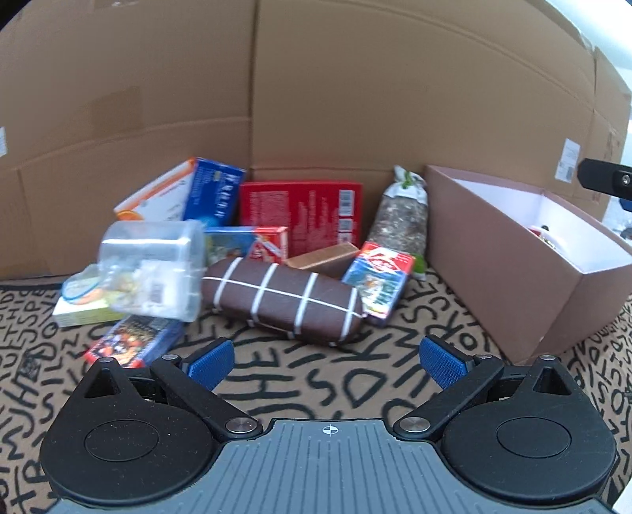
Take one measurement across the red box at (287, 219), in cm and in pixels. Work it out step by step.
True size ≈ 13.8 cm
Edge pixels: (240, 219), (360, 219)
Size in the image = 360 - 240 = 120 px
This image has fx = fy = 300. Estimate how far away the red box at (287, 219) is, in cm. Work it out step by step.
Depth = focal length * true size / size in the image = 300 * 13.8 / 120 = 34.5 cm
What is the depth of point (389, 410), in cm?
20.3
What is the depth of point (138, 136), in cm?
26.0
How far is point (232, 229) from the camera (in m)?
0.30
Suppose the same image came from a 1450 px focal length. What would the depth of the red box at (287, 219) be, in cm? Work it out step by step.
Depth = focal length * true size / size in the image = 1450 * 13.8 / 120 = 166.8 cm
